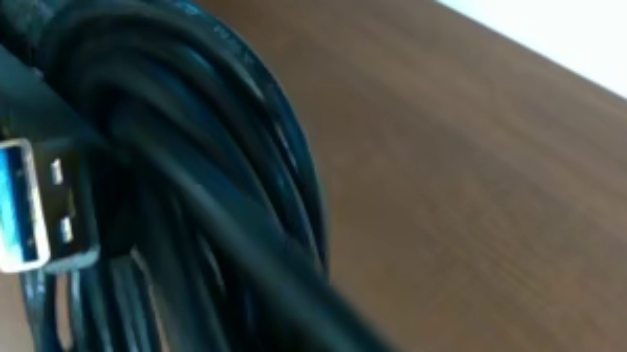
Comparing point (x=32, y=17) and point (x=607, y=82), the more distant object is point (x=607, y=82).
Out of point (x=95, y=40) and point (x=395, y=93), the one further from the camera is point (x=395, y=93).
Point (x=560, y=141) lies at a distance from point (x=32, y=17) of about 577 mm.
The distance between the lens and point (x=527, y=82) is 691 mm.
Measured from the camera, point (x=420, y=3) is 805 mm away.
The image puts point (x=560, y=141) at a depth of 631 mm.
